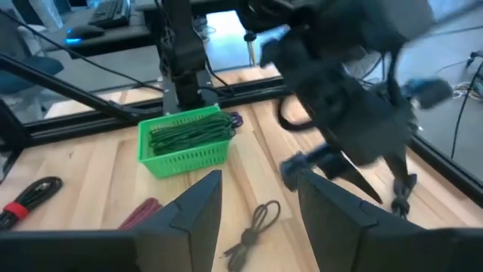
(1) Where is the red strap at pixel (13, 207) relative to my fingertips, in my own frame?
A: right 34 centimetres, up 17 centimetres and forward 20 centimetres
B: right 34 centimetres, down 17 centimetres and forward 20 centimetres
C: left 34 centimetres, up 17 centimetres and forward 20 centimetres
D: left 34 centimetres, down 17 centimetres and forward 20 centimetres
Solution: D: left 34 centimetres, down 17 centimetres and forward 20 centimetres
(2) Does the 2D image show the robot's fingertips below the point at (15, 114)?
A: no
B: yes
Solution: B: yes
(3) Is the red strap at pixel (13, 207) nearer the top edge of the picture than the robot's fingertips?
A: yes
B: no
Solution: B: no
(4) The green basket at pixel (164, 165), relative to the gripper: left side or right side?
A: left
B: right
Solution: A: left
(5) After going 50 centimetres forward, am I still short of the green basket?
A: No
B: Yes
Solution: A: No
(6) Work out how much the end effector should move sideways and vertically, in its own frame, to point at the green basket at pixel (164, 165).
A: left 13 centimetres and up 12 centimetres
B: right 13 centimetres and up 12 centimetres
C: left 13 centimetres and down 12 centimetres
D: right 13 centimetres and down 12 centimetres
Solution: C: left 13 centimetres and down 12 centimetres
